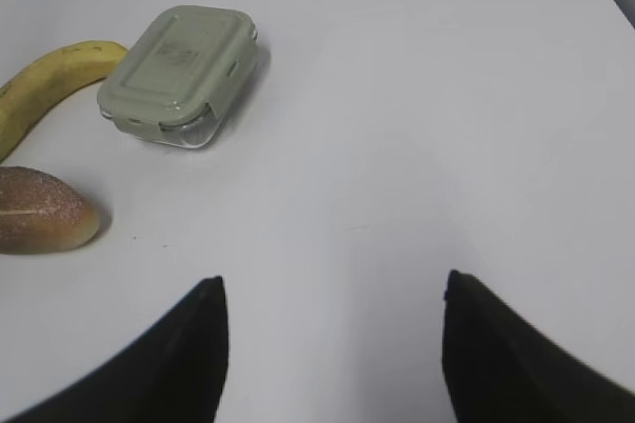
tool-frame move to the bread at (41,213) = 0.209 m left / 0.089 m down / 0.250 m forward.
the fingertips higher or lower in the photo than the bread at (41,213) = Lower.
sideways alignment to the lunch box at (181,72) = 0.120 m left.
